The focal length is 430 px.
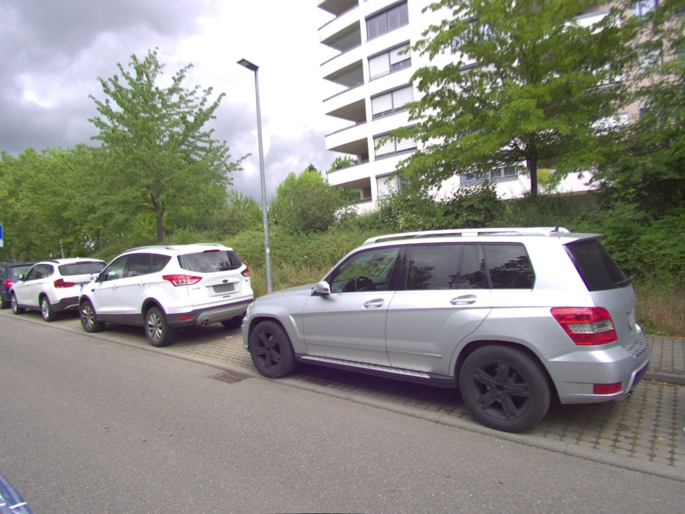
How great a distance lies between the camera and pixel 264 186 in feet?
35.0

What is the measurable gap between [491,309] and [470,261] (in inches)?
17.7

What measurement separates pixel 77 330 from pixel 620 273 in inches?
385

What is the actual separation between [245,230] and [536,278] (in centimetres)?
1311

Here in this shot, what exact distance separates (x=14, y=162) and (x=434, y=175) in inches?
2118

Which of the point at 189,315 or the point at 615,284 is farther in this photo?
the point at 189,315

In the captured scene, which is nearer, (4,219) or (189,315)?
(189,315)

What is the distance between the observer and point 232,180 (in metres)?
20.8

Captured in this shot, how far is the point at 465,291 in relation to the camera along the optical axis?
3.77 metres

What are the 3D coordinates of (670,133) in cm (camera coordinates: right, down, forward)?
(593, -217, 804)

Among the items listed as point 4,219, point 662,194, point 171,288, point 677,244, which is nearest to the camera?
point 171,288

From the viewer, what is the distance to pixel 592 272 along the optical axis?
3.33 metres

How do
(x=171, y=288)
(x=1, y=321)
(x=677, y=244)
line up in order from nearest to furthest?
1. (x=171, y=288)
2. (x=677, y=244)
3. (x=1, y=321)

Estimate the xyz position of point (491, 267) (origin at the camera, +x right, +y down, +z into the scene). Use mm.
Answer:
(1296, 83, 3798)

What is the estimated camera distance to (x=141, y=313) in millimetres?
7413

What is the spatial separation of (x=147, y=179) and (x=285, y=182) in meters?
48.2

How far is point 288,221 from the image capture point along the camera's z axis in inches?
511

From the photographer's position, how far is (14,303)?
40.4 feet

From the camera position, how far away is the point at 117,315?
312 inches

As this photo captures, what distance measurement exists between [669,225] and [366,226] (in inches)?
267

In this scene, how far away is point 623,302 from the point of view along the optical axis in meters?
3.32

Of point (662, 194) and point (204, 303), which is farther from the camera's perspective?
point (662, 194)

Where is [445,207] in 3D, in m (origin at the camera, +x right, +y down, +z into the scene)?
(2.49, -1.17, 10.51)
